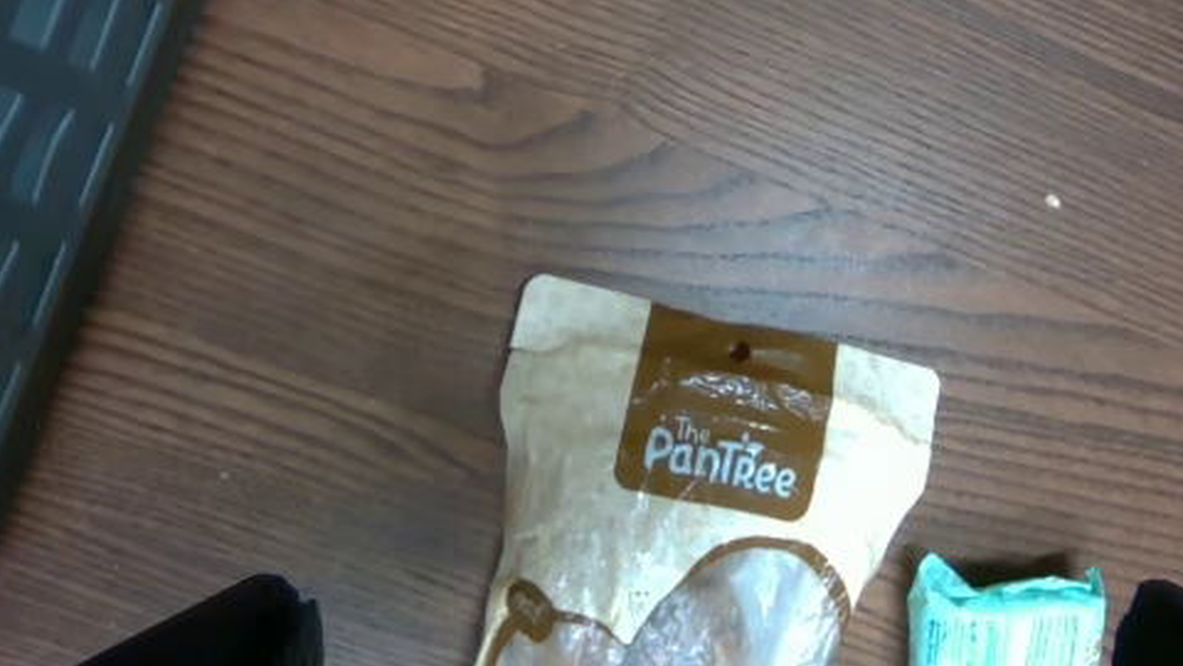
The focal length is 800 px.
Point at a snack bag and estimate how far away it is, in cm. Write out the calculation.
Position in the image: (720, 442)
Endpoints: (506, 533), (852, 600)
Span in the image = √((852 - 506)² + (600 - 533)²) = 352 px
Actual span ≈ 12.5 cm
Depth = focal length × actual span / span in the image = 800 × 12.5 / 352 = 28.4 cm
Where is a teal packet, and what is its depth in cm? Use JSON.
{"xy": [1004, 640], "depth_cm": 28.8}
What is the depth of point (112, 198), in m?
0.257
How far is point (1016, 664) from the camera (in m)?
0.290
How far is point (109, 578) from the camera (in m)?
0.277
